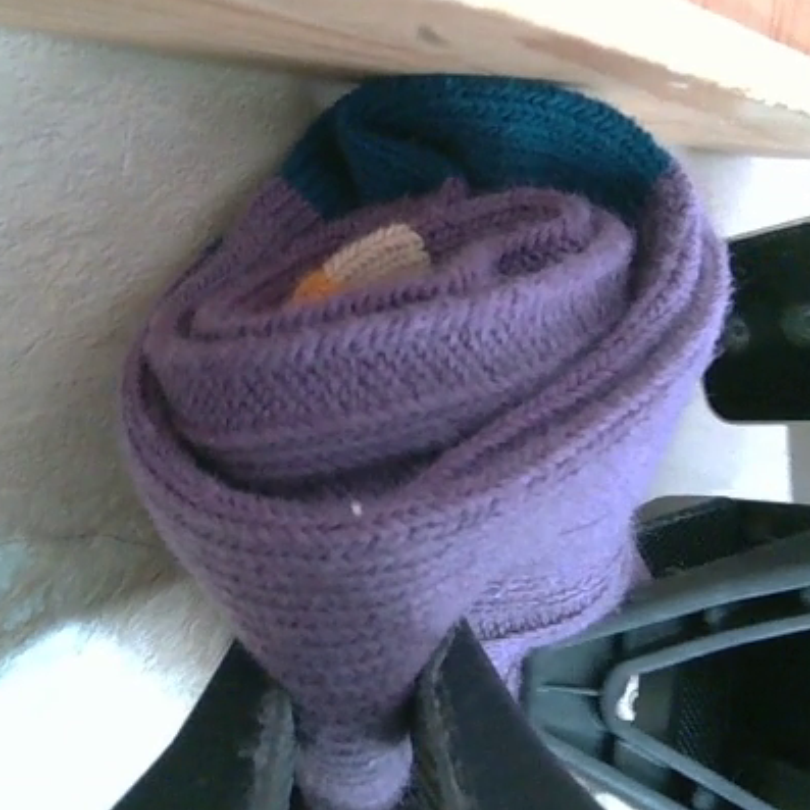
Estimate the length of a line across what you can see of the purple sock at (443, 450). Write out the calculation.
Physical span ~ 6.6 cm
Edge pixels: (223, 236), (609, 611)
Span in pixels = sqrt((609 - 223)**2 + (611 - 236)**2) = 538 px
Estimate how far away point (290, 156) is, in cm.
9.9
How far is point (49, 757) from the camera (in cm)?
9.7
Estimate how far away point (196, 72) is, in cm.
9.3
